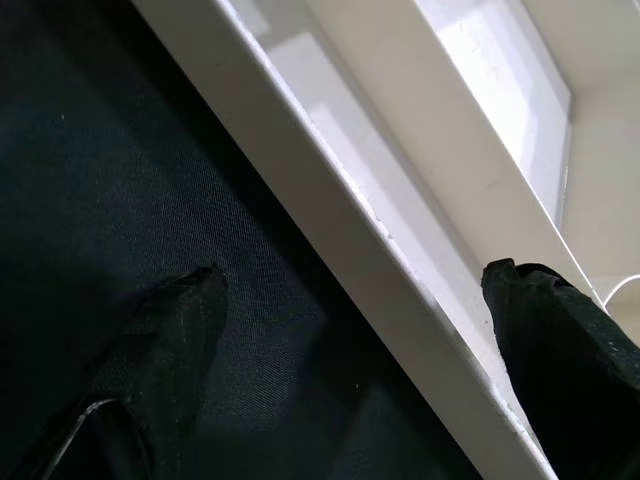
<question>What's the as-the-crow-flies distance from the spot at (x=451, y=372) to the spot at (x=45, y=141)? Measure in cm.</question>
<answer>11.4 cm.</answer>
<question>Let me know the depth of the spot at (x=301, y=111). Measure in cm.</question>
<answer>8.8 cm.</answer>
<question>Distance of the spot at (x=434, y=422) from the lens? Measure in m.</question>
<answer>0.135 m.</answer>
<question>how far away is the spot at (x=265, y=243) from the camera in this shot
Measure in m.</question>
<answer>0.114 m.</answer>
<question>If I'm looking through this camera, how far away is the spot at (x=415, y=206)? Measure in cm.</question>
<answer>16.5 cm.</answer>
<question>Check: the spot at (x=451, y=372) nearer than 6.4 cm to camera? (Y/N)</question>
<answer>N.</answer>
